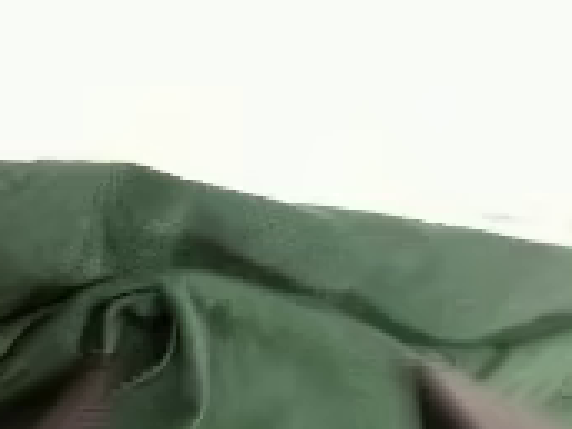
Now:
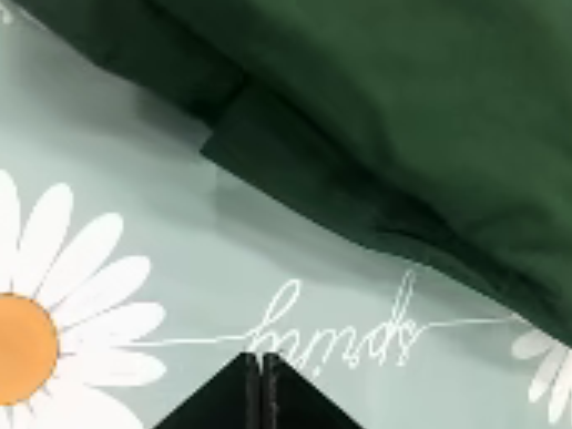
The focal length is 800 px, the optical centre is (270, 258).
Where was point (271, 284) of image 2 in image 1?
out of view
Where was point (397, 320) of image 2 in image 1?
out of view
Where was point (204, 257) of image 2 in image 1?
out of view
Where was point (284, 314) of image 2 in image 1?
out of view
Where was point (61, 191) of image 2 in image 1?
out of view
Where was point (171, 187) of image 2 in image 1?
out of view
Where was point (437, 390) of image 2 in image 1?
out of view
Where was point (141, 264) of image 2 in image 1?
out of view
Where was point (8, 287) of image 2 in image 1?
out of view
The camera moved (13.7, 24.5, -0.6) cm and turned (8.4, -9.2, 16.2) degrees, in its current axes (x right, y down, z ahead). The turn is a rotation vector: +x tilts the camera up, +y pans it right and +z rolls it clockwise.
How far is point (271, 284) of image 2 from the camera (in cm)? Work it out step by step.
In image 1: out of view, so can't triangulate
Depth ≈ 32.7 cm
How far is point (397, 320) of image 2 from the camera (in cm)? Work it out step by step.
In image 1: out of view, so can't triangulate
Depth ≈ 36.5 cm
